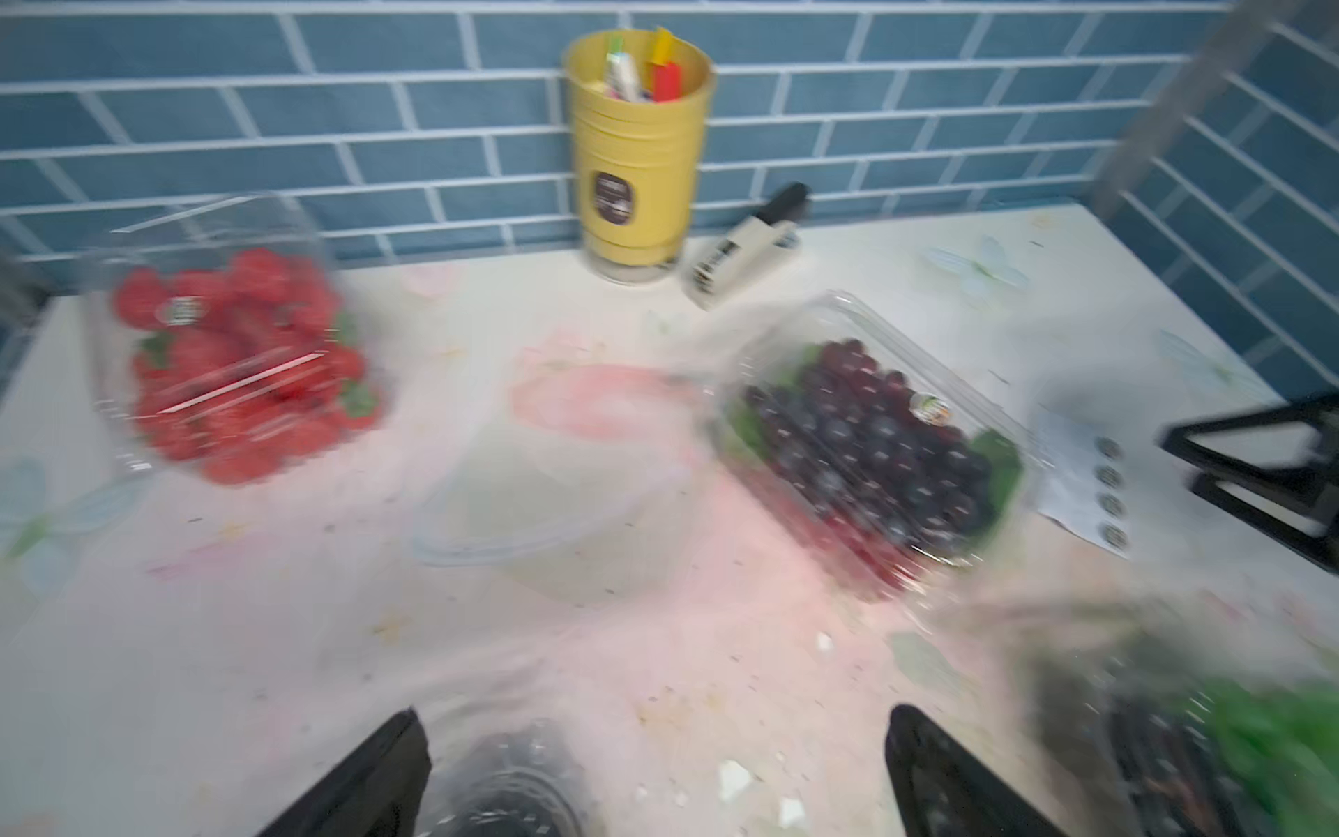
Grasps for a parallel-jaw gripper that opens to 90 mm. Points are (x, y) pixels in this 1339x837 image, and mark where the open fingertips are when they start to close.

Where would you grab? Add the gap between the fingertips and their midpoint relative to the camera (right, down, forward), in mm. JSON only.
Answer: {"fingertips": [[723, 232], [797, 253]], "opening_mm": 78, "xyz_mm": [108, -196, 477]}

